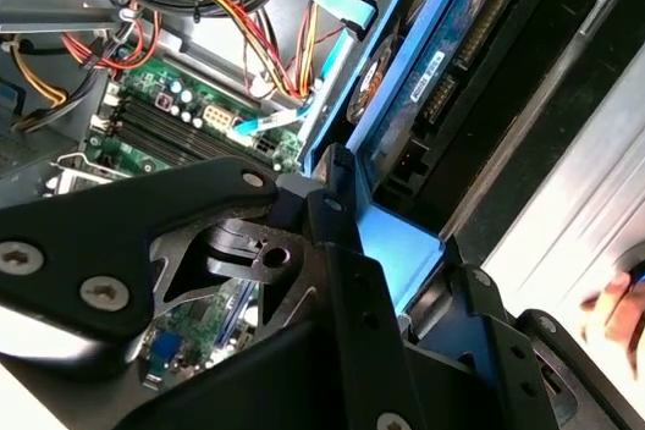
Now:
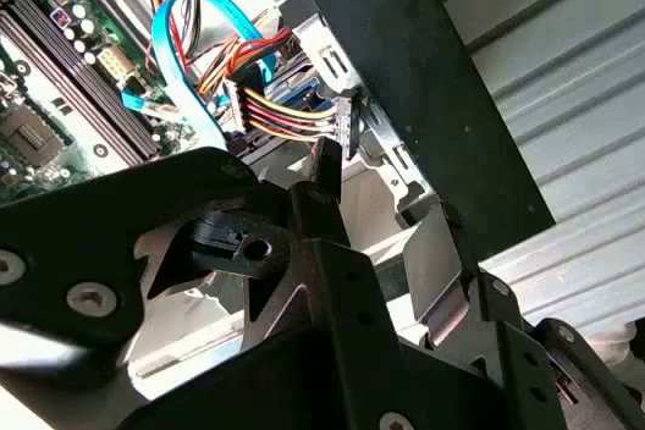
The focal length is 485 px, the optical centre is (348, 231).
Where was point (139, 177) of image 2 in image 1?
on the gripper
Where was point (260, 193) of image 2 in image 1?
on the gripper
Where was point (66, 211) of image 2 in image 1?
on the gripper
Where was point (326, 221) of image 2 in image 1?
on the gripper
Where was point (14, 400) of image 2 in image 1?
on the gripper
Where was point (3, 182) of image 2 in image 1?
hidden
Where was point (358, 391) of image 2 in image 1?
on the gripper
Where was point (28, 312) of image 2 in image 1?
on the gripper
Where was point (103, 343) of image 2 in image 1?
on the gripper
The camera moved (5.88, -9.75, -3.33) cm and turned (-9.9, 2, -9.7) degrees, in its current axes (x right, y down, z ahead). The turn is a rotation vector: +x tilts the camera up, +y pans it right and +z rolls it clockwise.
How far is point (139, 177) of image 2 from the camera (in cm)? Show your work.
In image 1: it moves with the camera, so can't triangulate
Depth by eye ≈ 9.0 cm
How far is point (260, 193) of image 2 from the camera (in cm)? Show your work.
In image 1: it moves with the camera, so can't triangulate
Depth by eye ≈ 11.1 cm
